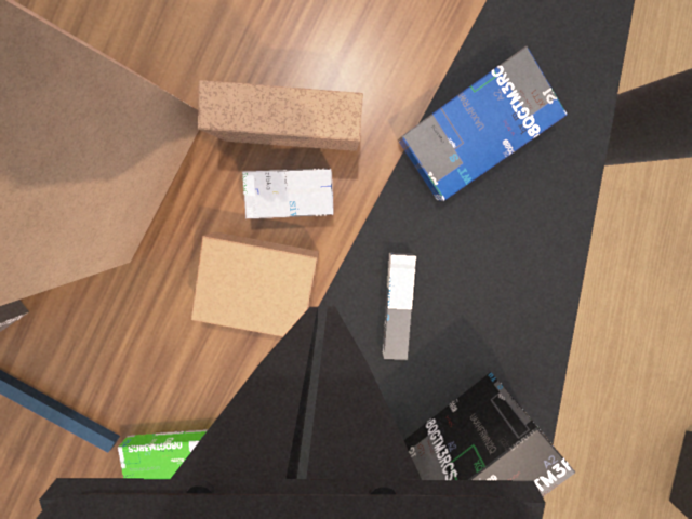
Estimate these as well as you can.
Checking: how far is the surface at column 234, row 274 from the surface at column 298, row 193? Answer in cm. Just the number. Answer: 6.1
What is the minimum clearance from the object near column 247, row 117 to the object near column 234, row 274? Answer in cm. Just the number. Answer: 5.7
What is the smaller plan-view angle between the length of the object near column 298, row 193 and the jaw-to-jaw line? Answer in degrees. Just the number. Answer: 3
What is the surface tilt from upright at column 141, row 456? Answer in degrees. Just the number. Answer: 90
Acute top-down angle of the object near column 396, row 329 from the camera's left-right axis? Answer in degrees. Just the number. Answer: 87
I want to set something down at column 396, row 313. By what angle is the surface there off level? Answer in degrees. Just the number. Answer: 0
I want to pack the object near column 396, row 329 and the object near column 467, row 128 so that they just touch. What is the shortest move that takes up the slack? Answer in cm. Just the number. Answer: 3.8
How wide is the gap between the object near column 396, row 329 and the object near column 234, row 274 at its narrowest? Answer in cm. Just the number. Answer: 4.6
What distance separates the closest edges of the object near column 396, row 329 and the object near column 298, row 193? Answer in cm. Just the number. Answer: 4.5
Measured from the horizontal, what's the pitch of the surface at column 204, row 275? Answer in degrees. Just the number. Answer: 1
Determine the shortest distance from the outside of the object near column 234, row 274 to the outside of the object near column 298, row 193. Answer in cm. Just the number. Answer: 1.4
